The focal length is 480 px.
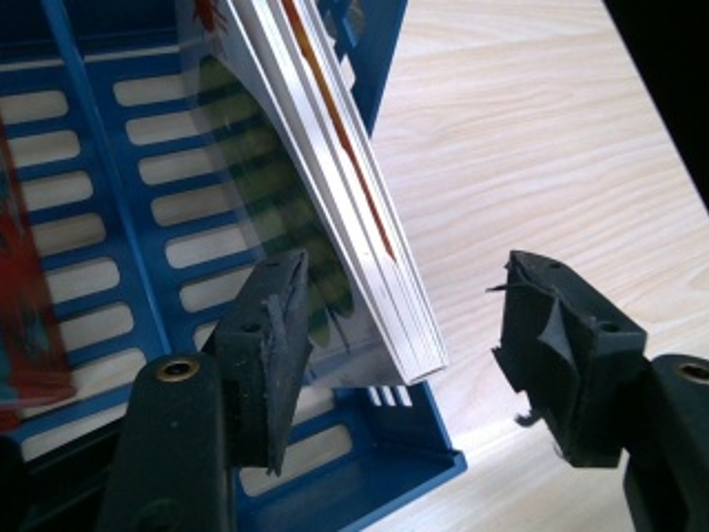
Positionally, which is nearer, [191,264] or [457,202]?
[191,264]

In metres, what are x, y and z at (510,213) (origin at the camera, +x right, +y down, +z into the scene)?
(0.106, -0.035, 0.324)

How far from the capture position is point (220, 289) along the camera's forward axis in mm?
253

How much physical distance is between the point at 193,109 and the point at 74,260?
0.10 m

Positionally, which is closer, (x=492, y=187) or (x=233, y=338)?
(x=233, y=338)

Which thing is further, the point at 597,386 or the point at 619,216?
the point at 619,216

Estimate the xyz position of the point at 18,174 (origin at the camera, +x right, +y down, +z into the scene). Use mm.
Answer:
(-164, -45, 237)

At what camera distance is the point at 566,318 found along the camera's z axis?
3.18 inches

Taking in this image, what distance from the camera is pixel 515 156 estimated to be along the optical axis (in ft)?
1.11

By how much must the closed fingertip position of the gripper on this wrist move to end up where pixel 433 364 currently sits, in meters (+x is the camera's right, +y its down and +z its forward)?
(0.009, 0.022, 0.024)

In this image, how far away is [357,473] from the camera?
21.7 cm

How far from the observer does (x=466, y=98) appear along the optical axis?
13.34 inches

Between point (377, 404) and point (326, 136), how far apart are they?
14.4cm

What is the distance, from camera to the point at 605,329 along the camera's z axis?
0.242 feet

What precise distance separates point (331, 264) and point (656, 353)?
293 millimetres

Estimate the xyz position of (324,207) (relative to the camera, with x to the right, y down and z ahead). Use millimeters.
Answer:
(-9, -17, 139)

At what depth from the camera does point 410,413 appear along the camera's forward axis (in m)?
0.20

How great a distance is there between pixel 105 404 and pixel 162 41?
20.0cm

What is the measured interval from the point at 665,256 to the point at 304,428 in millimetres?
300

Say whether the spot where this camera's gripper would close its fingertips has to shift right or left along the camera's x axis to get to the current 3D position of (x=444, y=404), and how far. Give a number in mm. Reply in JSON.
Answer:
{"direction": "right", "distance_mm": 39}

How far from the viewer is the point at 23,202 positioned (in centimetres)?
23.2

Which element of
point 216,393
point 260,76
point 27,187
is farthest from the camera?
point 27,187

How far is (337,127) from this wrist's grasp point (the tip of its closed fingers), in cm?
5.8

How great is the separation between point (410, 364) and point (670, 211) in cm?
34.2

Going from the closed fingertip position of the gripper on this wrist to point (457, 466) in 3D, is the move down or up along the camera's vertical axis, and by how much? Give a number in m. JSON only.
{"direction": "down", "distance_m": 0.066}

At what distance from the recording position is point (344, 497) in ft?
0.61

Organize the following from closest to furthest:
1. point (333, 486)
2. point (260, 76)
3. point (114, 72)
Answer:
point (260, 76)
point (333, 486)
point (114, 72)
